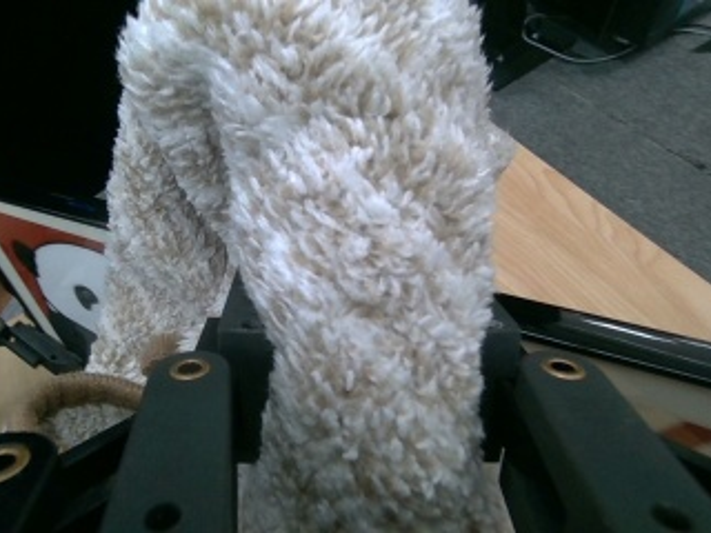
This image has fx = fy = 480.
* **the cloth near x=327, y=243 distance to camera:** 7.5 centimetres.
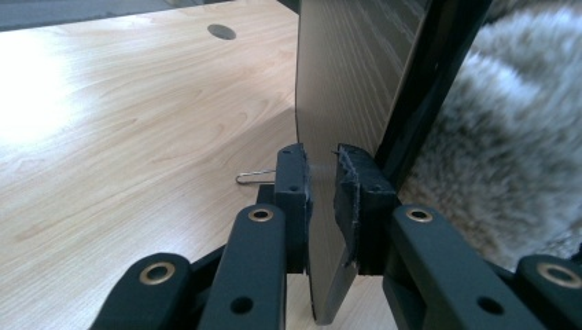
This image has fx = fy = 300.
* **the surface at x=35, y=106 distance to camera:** 28.9 centimetres.
